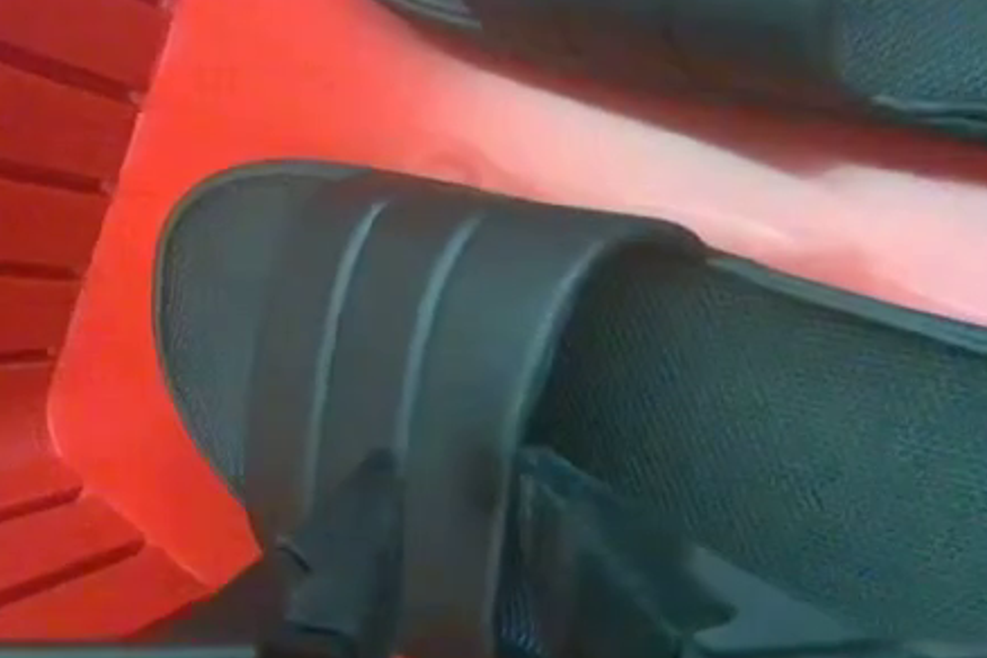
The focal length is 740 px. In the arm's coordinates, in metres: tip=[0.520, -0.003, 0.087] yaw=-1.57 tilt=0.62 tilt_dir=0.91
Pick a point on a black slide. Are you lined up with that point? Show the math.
Black slide: at (961, 43)
Where the gripper would land if lowered vertically: (614, 433)
Offset right in the image ≈ 0.067 m
Offset up in the image ≈ 0.077 m
Image right, in the arm's axes = (cos(yaw), sin(yaw)) = (cos(-1.57), sin(-1.57)) = (0.001, -1.000)
Image up, in the arm's axes = (-sin(yaw), cos(yaw)) = (1.000, 0.001)
Move = offset right · image right + offset up · image up = 0.067 · (0.001, -1.000) + 0.077 · (1.000, 0.001) = (0.077, -0.067) m
New position = tip + move = (0.520, -0.003) + (0.077, -0.067) = (0.597, -0.070) m
Distance to move = √(0.077² + (-0.067)²) = 0.102 m
Lined up (within 0.02 m)? 0.102 ≥ 0.02, so no
